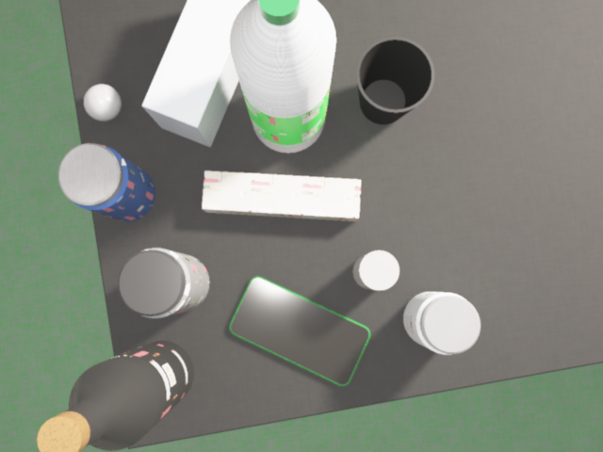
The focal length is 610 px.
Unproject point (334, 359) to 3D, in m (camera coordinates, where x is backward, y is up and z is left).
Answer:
(-0.699, -0.153, -0.038)

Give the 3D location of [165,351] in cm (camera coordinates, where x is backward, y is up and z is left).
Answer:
(-63.9, -13.3, 14.4)

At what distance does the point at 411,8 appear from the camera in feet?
2.45

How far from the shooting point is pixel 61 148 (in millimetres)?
1422

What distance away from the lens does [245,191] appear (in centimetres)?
69.0

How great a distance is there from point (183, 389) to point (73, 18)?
469 mm

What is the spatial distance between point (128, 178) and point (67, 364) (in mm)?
925

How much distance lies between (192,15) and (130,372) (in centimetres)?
37.6

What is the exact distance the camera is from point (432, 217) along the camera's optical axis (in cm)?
72.2

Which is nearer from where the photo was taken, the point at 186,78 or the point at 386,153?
the point at 186,78

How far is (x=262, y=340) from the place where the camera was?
27.58 inches

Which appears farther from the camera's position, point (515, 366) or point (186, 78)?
point (515, 366)

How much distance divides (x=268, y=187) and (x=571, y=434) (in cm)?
105.1

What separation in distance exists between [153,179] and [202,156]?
0.07 meters

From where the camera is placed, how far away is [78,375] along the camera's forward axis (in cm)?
137.3

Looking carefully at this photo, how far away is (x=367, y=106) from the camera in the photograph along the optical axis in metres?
0.67

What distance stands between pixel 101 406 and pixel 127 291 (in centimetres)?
13.0

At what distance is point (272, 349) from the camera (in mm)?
699

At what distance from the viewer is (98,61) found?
740mm

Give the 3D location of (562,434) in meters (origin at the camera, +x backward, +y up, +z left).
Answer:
(-1.361, -0.461, -0.577)
